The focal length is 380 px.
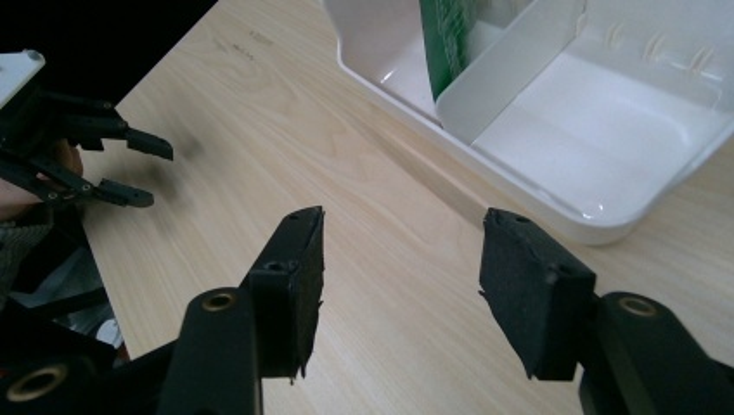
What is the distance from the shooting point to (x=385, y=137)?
29.5 cm

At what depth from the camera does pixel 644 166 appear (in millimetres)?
211

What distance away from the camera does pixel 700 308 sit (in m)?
0.177

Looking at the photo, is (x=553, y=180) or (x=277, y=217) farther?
(x=277, y=217)

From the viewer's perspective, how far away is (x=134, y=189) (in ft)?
1.062

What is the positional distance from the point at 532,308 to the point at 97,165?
53.0cm

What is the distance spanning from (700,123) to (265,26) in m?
0.406

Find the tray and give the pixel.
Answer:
(606, 215)

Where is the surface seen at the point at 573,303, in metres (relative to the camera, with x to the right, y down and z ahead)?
(0.039, 0.018, 0.070)

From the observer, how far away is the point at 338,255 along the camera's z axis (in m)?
0.269

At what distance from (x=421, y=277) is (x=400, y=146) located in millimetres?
103

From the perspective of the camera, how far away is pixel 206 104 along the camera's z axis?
413mm

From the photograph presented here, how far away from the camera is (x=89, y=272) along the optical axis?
54.57 inches

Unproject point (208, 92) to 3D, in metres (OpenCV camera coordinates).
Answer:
(-0.177, -0.129, 0.421)

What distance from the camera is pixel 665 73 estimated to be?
0.730ft

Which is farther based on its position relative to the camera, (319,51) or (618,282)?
(319,51)

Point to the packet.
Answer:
[445, 44]

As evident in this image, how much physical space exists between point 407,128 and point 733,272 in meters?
0.203

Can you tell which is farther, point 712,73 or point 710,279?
point 712,73
